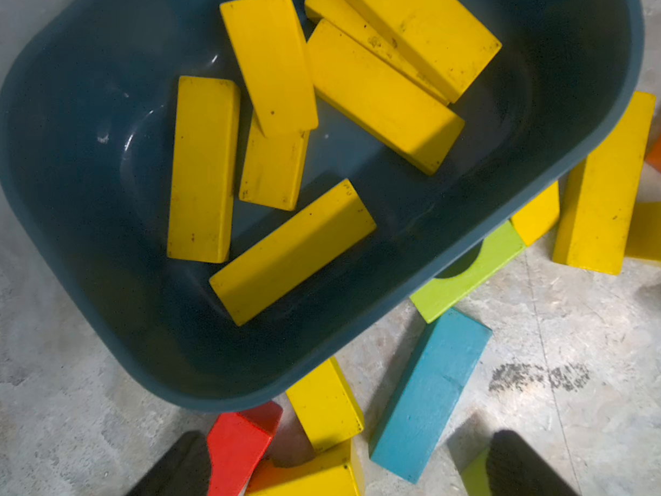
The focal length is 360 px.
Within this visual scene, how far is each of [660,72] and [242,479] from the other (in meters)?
0.30

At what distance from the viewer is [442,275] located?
18.0 cm

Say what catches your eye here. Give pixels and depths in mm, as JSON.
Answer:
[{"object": "dark teal bin", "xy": [70, 130], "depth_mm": 172}]

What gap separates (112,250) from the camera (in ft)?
0.60

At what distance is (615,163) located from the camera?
18.0 cm

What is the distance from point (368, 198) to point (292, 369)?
0.10 metres

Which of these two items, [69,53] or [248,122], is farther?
[248,122]

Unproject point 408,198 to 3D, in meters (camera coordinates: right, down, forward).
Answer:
(0.044, -0.026, 0.200)

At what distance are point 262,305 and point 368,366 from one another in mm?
70

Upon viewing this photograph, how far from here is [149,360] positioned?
16.0 centimetres

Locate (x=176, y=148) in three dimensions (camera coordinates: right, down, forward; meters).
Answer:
(-0.080, -0.049, 0.193)

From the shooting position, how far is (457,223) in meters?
0.15

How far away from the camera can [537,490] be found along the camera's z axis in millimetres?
73

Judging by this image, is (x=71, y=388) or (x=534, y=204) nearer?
(x=534, y=204)

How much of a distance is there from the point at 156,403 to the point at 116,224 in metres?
0.10

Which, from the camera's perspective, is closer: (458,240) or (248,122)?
(458,240)

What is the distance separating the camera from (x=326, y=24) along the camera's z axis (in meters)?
0.18

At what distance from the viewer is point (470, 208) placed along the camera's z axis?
159mm
